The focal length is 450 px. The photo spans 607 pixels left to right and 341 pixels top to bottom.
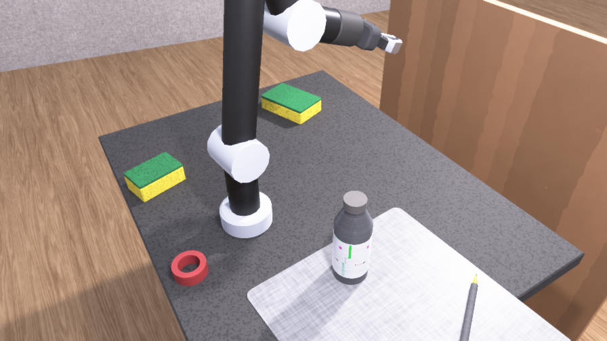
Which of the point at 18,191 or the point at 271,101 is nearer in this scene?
the point at 271,101

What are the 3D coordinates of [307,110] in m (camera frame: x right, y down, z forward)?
(0.009, -0.127, 0.952)

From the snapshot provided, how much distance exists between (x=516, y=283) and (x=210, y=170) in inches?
21.30

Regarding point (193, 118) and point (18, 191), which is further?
point (18, 191)

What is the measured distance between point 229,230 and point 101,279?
0.938m

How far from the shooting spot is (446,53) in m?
1.055

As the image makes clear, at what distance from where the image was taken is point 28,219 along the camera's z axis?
164.8 cm

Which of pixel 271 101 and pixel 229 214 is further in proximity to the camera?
pixel 271 101

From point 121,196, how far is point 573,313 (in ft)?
4.972

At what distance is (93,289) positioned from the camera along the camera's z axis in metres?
1.402

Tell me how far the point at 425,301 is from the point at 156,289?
1025 mm

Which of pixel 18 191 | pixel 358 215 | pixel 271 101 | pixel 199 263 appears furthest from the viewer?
pixel 18 191

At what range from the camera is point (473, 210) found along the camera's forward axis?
745 mm

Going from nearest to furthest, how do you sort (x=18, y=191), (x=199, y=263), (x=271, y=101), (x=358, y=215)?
(x=358, y=215) → (x=199, y=263) → (x=271, y=101) → (x=18, y=191)

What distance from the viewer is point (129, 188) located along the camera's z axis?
79.3 centimetres

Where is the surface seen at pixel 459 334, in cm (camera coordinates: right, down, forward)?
(19.8, 20.9, 57.0)

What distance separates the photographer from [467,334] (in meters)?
0.559

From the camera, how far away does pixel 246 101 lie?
22.79 inches

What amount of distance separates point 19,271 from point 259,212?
46.30 inches

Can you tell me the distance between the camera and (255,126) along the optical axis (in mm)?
613

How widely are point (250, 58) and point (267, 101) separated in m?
0.434

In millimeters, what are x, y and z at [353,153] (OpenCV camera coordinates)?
(97, -34, 872)

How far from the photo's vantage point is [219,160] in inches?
24.80
